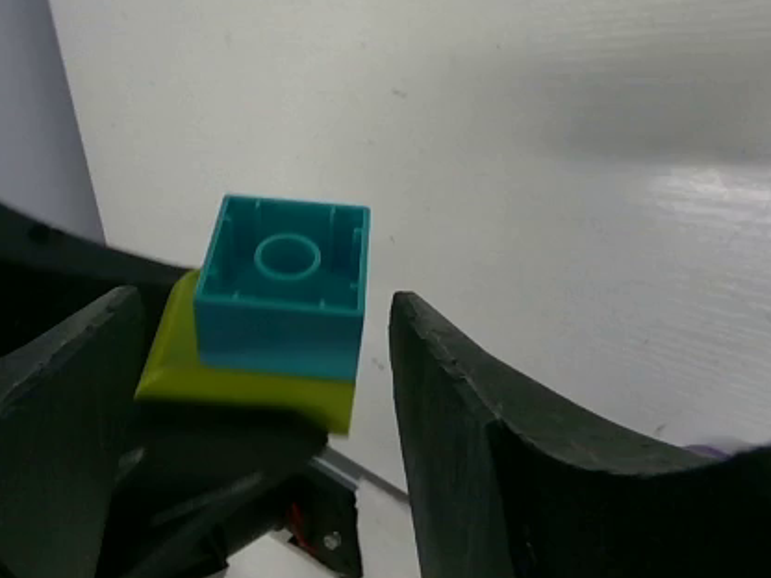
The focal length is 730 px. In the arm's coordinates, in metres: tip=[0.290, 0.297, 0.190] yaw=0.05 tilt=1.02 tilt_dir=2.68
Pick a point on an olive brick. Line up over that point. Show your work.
Olive brick: at (223, 373)
Going straight down, the gripper lands at: (701, 146)
Error right in the picture ≈ 0.001 m
Error up in the picture ≈ -0.010 m
Picture right, in the arm's axes = (cos(yaw), sin(yaw)) = (cos(0.05), sin(0.05)) = (0.999, 0.050)
Picture up, in the arm's axes = (-sin(yaw), cos(yaw)) = (-0.050, 0.999)
Move = error right × picture right + error up × picture up = 0.001 × (0.999, 0.050) + (-0.010) × (-0.050, 0.999) = (0.001, -0.010) m
Goal = tip + move = (0.290, 0.297) + (0.001, -0.010) = (0.291, 0.287) m
Distance to move = √(0.001² + (-0.010)²) = 0.010 m
Lined up before the move (within 0.02 m)? 0.010 < 0.02, so yes
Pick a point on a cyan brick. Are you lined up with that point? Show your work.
Cyan brick: at (278, 282)
Going straight down, the gripper lands at: (701, 146)
Error right in the picture ≈ 0.006 m (as if seen from straight overhead; perspective puts the point's pixel left of the landing spot)
Error up in the picture ≈ 0.010 m (as if seen from straight overhead; perspective puts the point's pixel below the landing spot)
Picture right, in the arm's axes = (cos(yaw), sin(yaw)) = (cos(0.05), sin(0.05)) = (0.999, 0.050)
Picture up, in the arm's axes = (-sin(yaw), cos(yaw)) = (-0.050, 0.999)
Move = error right × picture right + error up × picture up = 0.006 × (0.999, 0.050) + 0.010 × (-0.050, 0.999) = (0.005, 0.010) m
Goal = tip + move = (0.290, 0.297) + (0.005, 0.010) = (0.295, 0.307) m
Distance to move = √(0.005² + 0.010²) = 0.011 m
Lined up (within 0.02 m)? 0.011 < 0.02, so yes
